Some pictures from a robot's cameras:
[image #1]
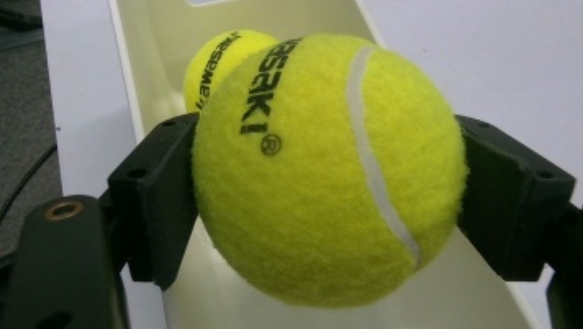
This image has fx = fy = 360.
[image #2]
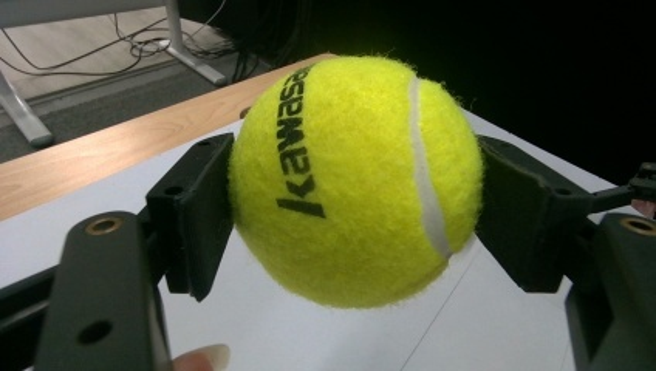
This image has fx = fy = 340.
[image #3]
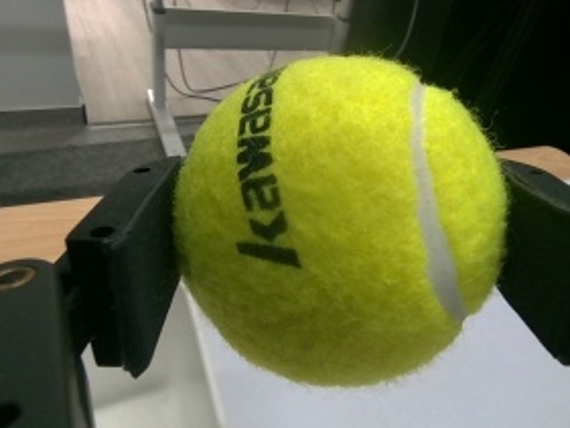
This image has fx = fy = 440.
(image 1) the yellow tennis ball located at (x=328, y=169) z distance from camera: 7 centimeters
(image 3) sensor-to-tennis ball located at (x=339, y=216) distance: 7 centimeters
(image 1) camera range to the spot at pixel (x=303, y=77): 8 centimeters
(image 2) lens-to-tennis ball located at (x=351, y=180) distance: 7 centimeters
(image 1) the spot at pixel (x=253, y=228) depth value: 8 centimeters
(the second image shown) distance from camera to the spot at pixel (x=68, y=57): 169 centimeters
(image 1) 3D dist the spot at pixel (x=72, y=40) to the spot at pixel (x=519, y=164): 29 centimeters
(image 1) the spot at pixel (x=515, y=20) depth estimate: 27 centimeters
